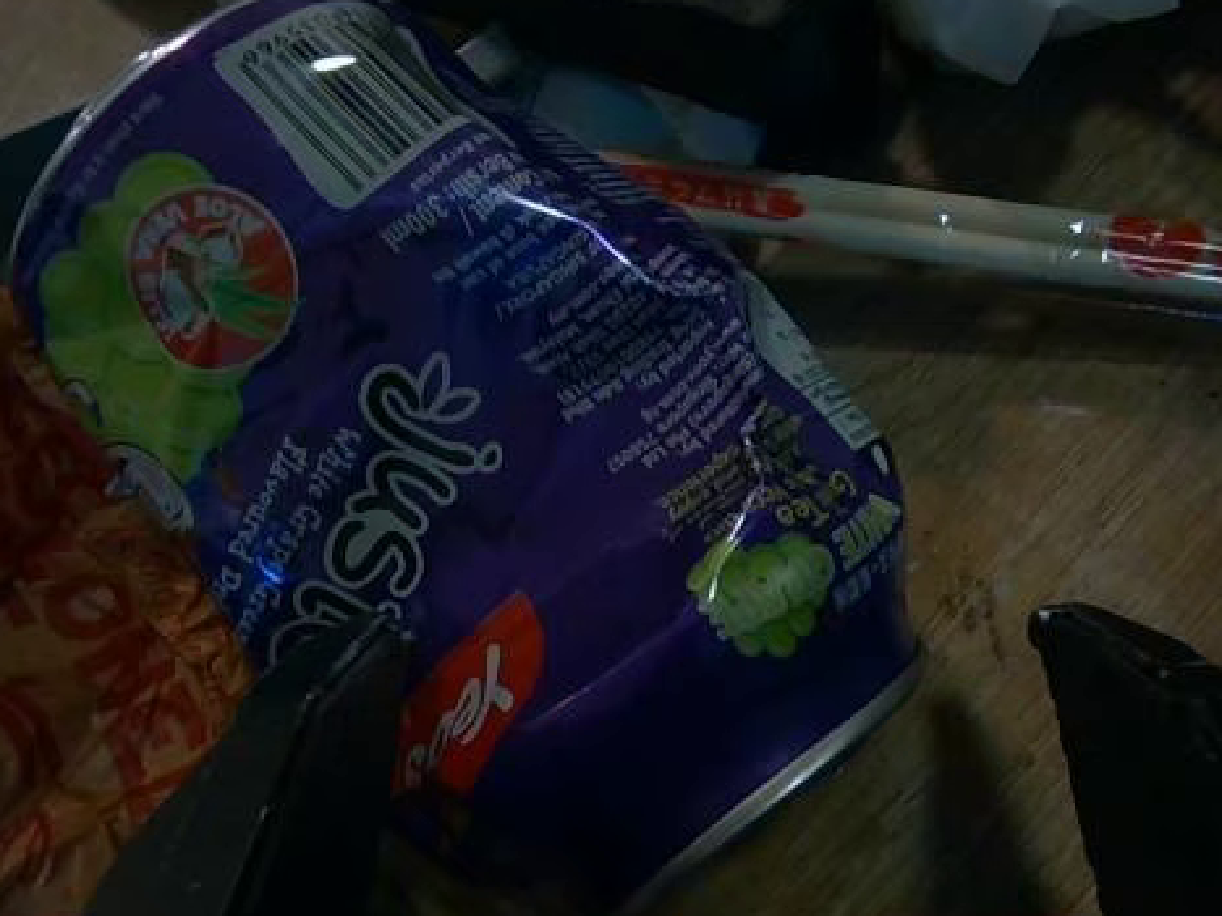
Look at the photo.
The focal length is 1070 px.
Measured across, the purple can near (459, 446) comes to 6.6 cm.
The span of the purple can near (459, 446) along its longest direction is 10.5 cm.
